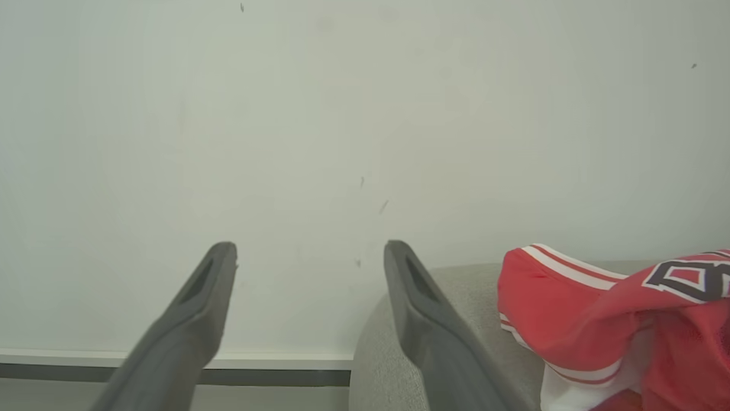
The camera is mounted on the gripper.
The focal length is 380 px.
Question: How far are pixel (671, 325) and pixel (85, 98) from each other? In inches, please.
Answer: 23.6 inches

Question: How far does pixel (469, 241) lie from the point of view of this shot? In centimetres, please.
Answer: 55.8 centimetres

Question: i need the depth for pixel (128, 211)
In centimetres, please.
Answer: 49.6 centimetres

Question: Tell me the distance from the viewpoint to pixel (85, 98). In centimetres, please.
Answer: 44.5 centimetres

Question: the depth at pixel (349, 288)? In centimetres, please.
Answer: 56.7 centimetres

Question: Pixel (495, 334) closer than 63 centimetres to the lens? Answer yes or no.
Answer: yes

